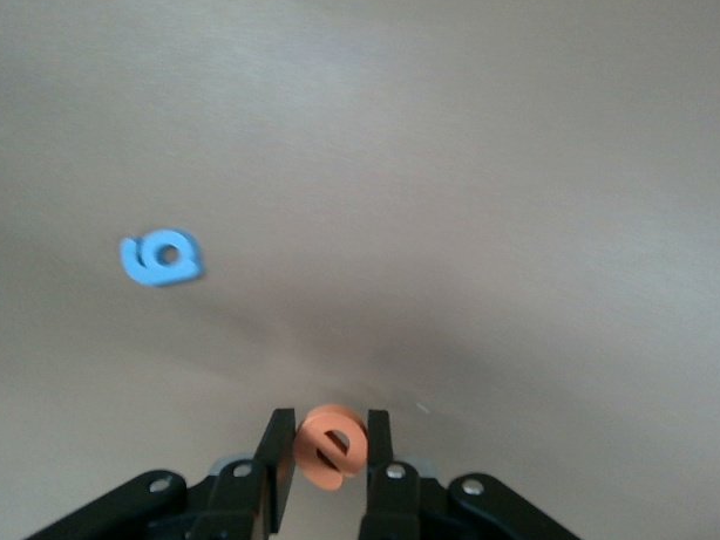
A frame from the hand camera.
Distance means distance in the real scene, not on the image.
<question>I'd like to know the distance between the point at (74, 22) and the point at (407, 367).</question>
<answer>21.8 cm.</answer>
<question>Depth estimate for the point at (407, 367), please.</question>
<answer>22.6 cm.</answer>
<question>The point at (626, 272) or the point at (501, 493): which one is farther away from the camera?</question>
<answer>The point at (626, 272).</answer>
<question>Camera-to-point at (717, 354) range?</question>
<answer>22.8 cm.</answer>
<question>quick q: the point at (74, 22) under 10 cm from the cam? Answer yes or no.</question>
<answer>No.</answer>
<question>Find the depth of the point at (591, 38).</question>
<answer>20.3 cm.</answer>
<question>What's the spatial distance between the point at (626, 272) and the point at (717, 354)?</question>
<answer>6.7 cm.</answer>
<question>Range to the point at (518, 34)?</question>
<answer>20.2 cm.</answer>
